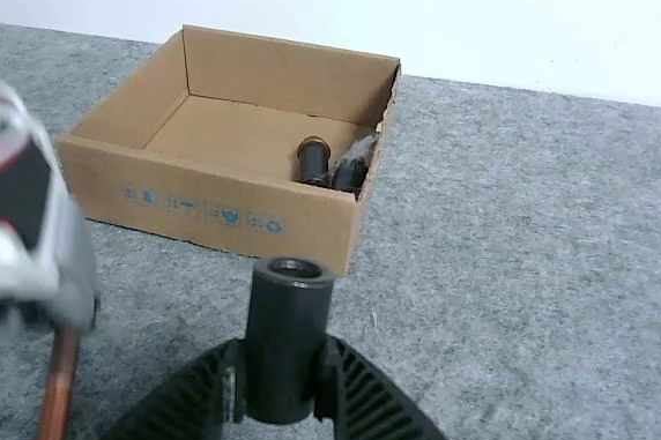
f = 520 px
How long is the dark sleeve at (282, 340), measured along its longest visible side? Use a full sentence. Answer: Taking its longest dimension, the dark sleeve at (282, 340) measures about 38 mm.
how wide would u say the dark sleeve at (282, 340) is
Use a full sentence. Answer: Edge to edge, the dark sleeve at (282, 340) spans 17 mm.
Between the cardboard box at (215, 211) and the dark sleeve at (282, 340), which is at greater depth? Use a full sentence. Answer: Of the cardboard box at (215, 211) and the dark sleeve at (282, 340), the one with the larger depth is the cardboard box.
